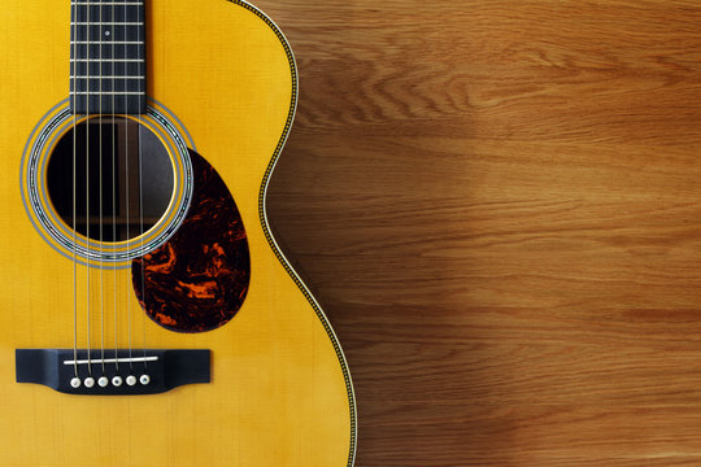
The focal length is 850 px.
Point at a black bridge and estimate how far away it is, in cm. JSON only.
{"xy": [114, 370], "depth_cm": 66.1}
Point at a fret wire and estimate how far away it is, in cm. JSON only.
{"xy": [108, 42], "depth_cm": 65.4}
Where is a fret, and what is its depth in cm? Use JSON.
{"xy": [108, 92], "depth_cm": 65.4}
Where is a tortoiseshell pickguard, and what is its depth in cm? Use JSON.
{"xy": [197, 261], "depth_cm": 66.5}
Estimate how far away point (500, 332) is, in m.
0.813
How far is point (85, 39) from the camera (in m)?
0.652
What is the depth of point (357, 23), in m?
0.788
